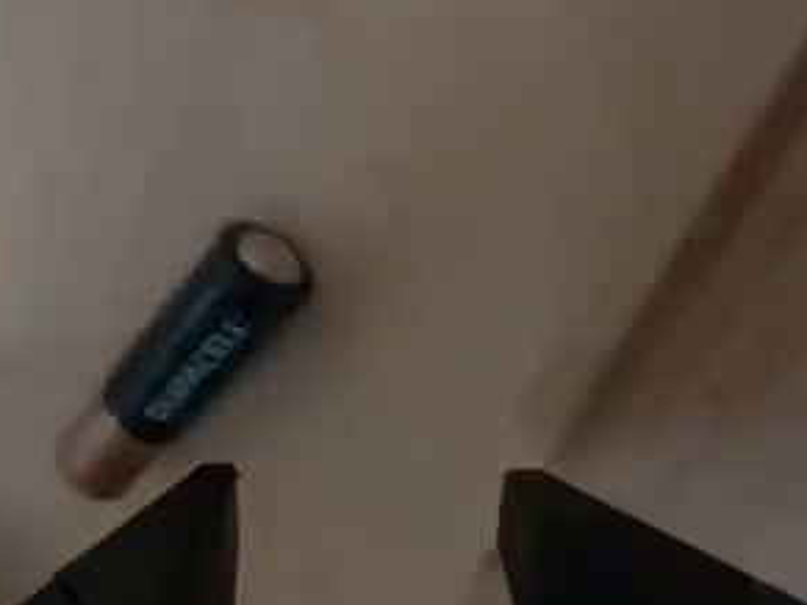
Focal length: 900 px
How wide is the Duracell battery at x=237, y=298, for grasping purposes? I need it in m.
Approximately 0.014 m

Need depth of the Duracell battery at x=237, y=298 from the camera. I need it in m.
Approximately 0.117 m

